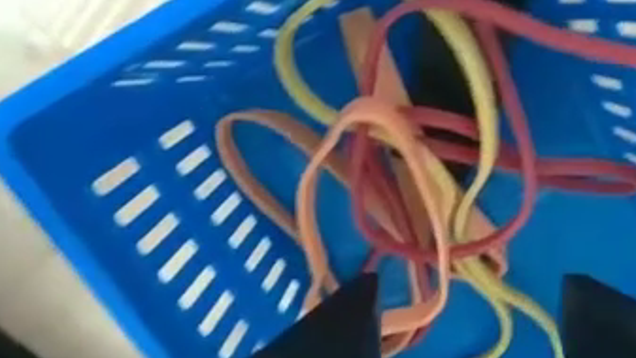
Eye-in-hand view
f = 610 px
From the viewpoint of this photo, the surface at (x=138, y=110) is 0.13m away.
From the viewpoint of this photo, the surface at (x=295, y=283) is 0.16m away.
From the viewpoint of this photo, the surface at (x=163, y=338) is 0.12m away.
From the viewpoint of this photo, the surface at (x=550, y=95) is 0.14m away.
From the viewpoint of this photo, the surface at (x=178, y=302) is 0.13m away.
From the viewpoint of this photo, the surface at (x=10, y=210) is 0.18m away.
